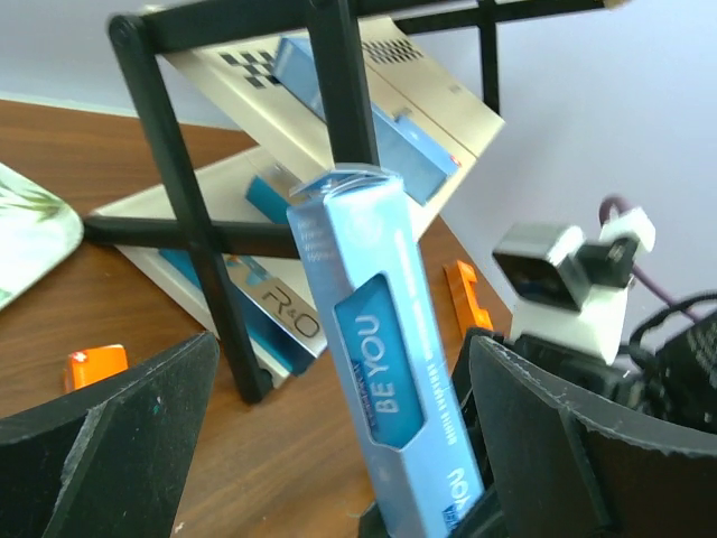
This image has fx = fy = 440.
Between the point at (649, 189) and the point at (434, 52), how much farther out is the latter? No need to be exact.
About 22 centimetres further away.

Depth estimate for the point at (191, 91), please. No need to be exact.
About 61 centimetres.

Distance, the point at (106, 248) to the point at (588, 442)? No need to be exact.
The distance is about 46 centimetres.

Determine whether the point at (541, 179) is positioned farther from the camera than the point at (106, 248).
yes

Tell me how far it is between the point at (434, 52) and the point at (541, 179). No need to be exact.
Approximately 36 centimetres.

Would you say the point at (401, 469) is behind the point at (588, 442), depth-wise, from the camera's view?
yes

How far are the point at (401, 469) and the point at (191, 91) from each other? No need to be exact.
My estimate is 61 centimetres.

